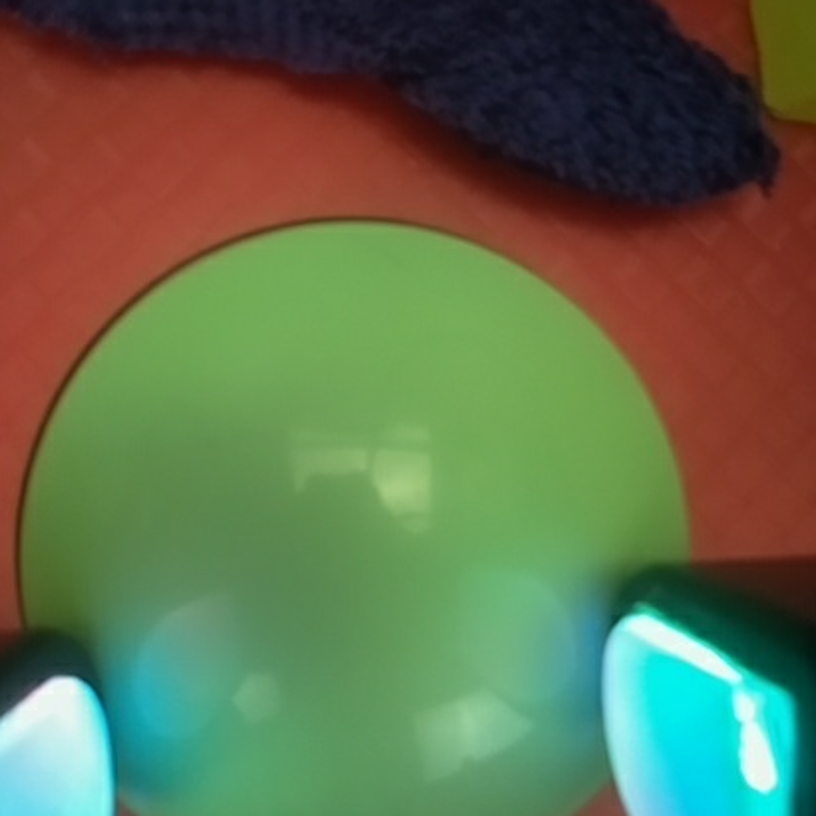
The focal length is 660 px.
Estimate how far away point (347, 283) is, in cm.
6.8
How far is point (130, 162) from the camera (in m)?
0.101
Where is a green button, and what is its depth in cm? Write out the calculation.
Pixel: (349, 542)
Endpoints: (38, 447), (598, 646)
Size in the image = √((598 - 38)² + (646 - 447)²) = 594 px
Physical size ≈ 6.1 cm
Depth = focal length × physical size / size in the image = 660 × 6.1 / 594 = 6.8 cm
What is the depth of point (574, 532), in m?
0.068
